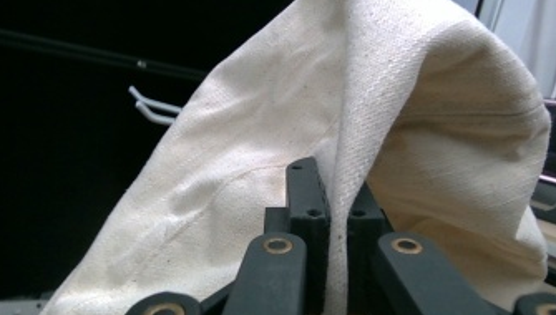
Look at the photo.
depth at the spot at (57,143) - 101 centimeters
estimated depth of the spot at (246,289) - 6 centimeters
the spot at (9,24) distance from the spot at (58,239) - 61 centimeters
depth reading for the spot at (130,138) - 114 centimeters
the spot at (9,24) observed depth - 84 centimeters
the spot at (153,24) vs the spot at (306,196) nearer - the spot at (306,196)
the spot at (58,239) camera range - 109 centimeters
